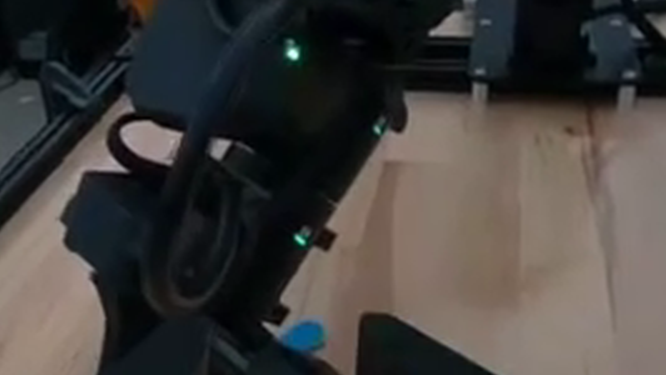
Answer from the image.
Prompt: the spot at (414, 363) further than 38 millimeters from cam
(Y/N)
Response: Y

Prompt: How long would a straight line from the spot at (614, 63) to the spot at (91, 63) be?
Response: Roughly 2550 millimeters

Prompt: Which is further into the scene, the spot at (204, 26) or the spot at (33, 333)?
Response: The spot at (33, 333)

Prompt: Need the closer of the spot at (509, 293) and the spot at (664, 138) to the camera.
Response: The spot at (509, 293)

